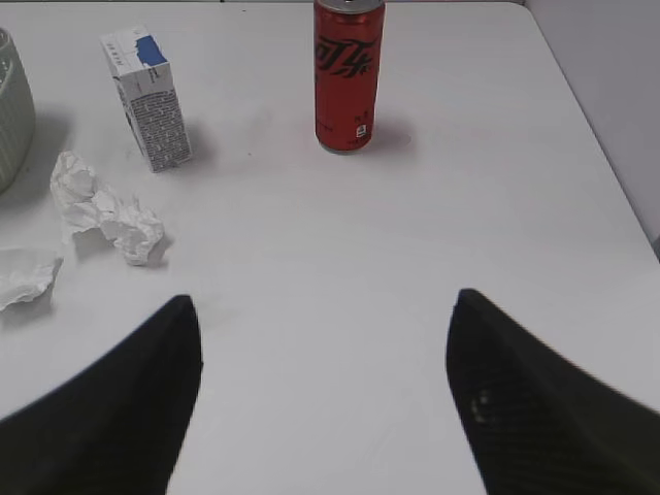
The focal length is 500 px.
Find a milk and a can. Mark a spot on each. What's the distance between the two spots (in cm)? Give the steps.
Milk: at (147, 97), depth: about 40.4 cm
Can: at (349, 74), depth: about 41.0 cm
Difference across the image: about 16.1 cm
Depth difference = 41.0 - 40.4 = 0.6 cm
Straight-line distance = sqrt(difference across the image^2 + depth difference^2) = sqrt(16.1^2 + 0.6^2) = 16.1 cm
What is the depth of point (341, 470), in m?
0.309
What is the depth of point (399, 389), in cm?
34.1
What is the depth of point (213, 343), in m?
0.358
